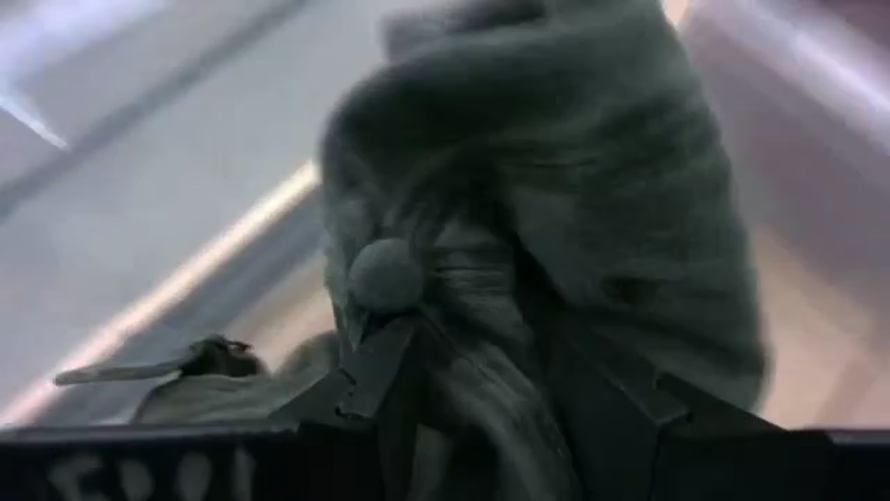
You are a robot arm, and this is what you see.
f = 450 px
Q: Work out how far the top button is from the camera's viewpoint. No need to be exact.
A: Approx. 9 centimetres.
